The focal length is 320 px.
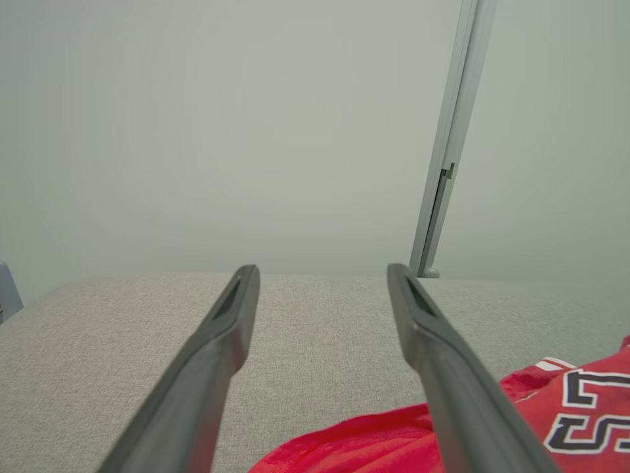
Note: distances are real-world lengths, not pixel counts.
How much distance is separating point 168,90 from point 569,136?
0.837m

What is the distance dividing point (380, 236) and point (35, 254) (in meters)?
0.757

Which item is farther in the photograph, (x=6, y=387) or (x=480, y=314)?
(x=480, y=314)

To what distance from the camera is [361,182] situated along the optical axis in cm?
69.4

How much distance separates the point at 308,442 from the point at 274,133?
0.549 meters

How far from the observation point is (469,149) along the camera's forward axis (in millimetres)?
685

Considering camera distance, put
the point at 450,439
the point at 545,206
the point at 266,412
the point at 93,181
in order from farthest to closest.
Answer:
1. the point at 545,206
2. the point at 93,181
3. the point at 266,412
4. the point at 450,439

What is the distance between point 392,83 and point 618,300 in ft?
1.736

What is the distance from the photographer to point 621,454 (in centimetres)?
17.7

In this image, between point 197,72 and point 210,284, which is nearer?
point 210,284

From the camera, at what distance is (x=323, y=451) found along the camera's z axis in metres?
0.212

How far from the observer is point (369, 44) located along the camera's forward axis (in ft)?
1.928

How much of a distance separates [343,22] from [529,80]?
15.77 inches

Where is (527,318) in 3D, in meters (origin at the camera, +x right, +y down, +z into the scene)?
(0.266, 0.103, 0.391)

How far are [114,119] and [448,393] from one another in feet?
2.380

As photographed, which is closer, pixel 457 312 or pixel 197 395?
pixel 197 395

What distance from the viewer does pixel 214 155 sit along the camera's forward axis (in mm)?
652

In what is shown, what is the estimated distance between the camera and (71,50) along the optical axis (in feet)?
1.840

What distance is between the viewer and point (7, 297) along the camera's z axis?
2.455ft

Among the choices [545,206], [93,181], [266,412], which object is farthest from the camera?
[545,206]

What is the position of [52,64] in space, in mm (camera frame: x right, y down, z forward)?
(-463, -303, 567)

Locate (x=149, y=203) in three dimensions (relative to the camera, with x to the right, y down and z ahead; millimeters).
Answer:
(-339, -68, 683)

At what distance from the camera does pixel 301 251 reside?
0.751 m
